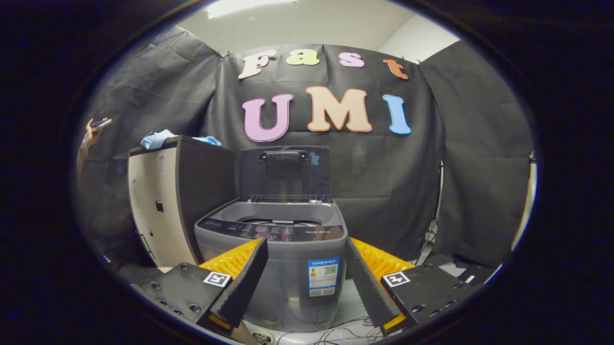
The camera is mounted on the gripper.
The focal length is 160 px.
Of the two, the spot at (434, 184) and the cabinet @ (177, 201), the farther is the spot at (434, 184).
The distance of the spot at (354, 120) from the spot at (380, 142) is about 182 mm.
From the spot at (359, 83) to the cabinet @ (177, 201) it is 976 mm.
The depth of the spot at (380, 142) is 713 mm.
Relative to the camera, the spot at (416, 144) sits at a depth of 698 mm.
